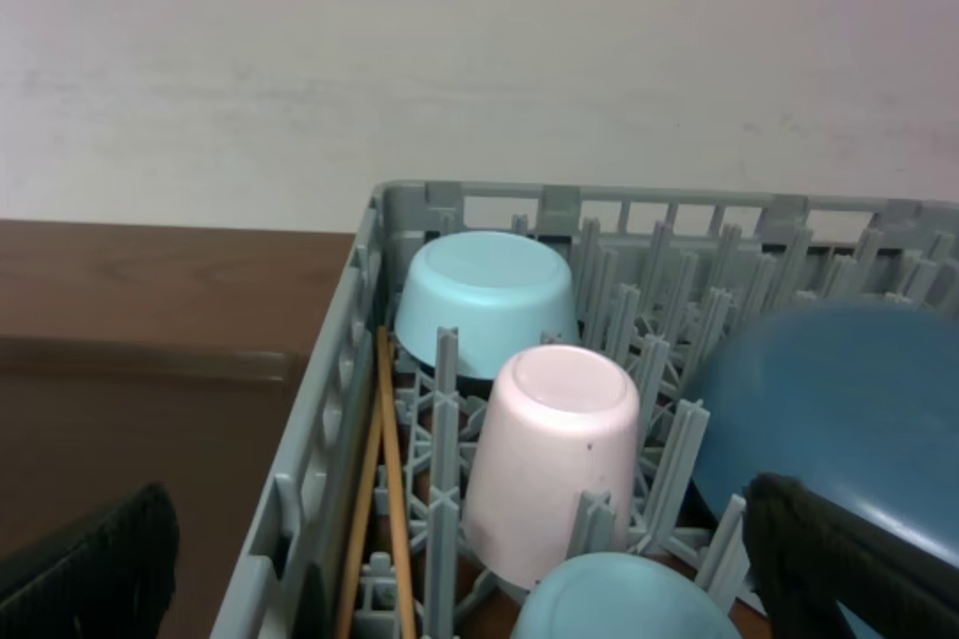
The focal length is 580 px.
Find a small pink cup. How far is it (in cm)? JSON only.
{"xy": [556, 451], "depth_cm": 20.9}
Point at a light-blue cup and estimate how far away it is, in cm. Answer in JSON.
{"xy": [485, 277], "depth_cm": 32.9}
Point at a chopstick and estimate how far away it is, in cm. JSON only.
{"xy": [400, 529], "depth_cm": 26.6}
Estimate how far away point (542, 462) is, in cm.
21.3
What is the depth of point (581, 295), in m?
0.456
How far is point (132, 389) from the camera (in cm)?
38.1
